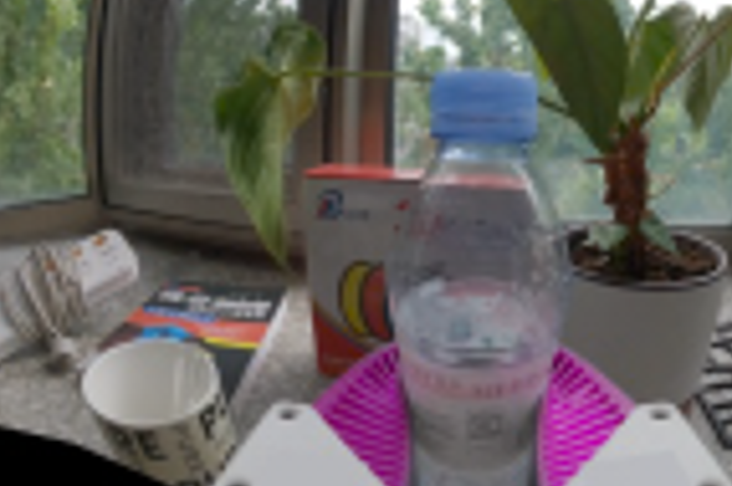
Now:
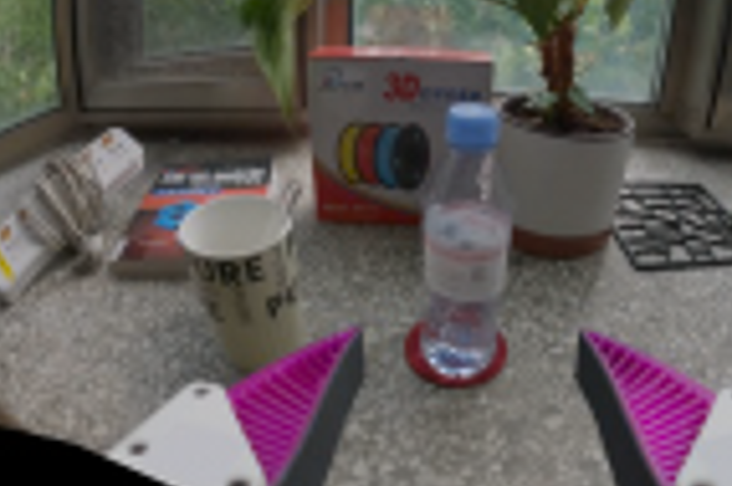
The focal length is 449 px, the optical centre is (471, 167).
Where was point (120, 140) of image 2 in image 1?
[113, 244]
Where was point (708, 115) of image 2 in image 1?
out of view
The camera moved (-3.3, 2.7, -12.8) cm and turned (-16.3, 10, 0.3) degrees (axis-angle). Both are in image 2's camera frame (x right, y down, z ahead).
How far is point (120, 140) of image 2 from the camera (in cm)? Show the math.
In image 1: (113, 244)
Lens distortion: too large to triangulate
Depth ≈ 47.7 cm
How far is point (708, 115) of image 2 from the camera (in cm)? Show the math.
In image 1: out of view, so can't triangulate
Depth ≈ 82.1 cm
